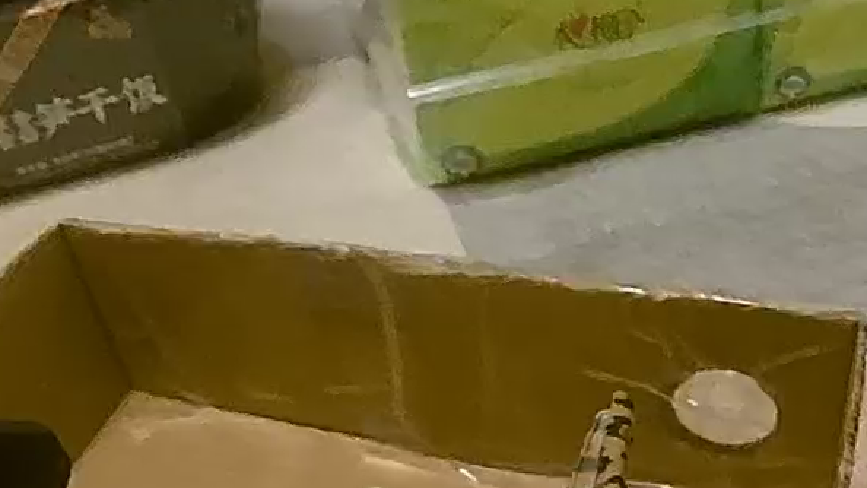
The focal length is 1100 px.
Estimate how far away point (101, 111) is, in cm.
42.0
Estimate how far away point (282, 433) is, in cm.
29.8
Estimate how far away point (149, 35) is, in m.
0.404
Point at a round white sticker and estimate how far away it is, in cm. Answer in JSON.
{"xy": [721, 409], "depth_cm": 24.5}
